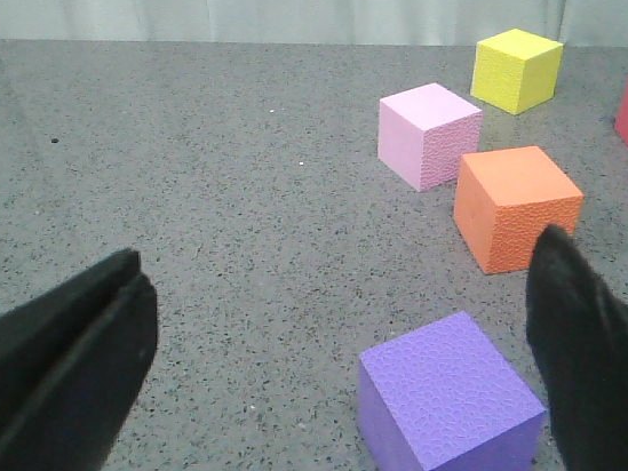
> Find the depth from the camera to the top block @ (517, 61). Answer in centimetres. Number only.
53.9
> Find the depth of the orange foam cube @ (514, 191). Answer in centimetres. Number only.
36.1
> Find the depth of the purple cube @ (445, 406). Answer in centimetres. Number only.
23.8
